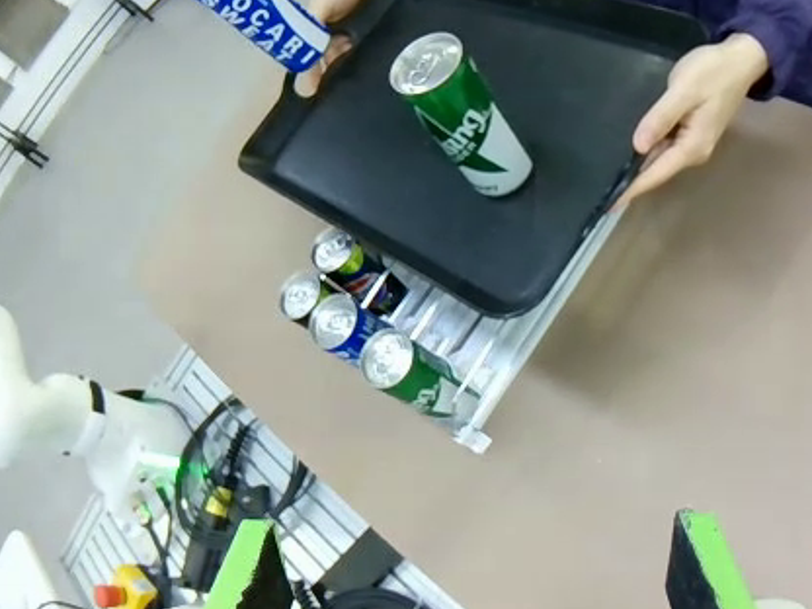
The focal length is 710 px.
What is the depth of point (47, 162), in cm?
348.6
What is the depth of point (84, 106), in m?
3.535
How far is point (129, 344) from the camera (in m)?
2.452
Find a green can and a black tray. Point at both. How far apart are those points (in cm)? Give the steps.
Green can: at (434, 71), depth ~ 46.6 cm
Black tray: at (572, 61), depth ~ 59.4 cm
Offset across the image ~ 12.2 cm
Depth offset = 59.4 - 46.6 = 12.8 cm
Distance = sqrt(offset across the image**2 + depth offset**2) = sqrt(12.2**2 + 12.8**2) = 17.7 cm
